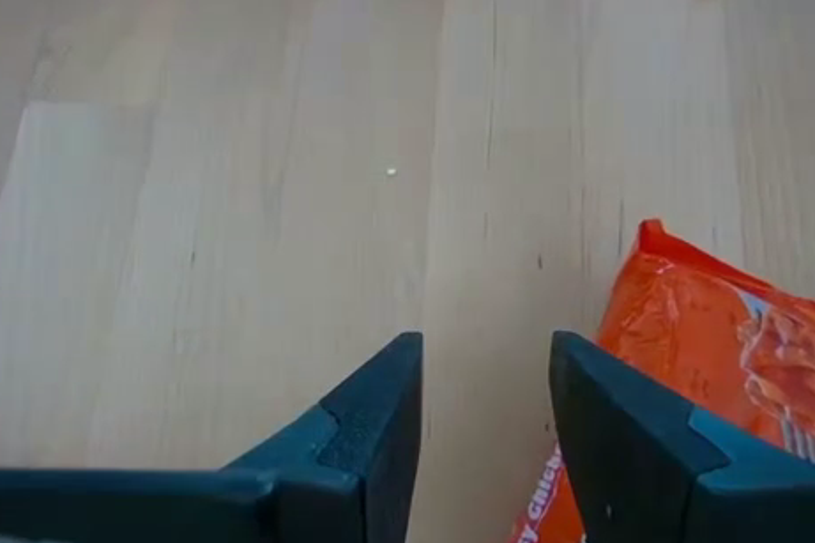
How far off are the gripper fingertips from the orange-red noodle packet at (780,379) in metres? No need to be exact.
0.07 metres

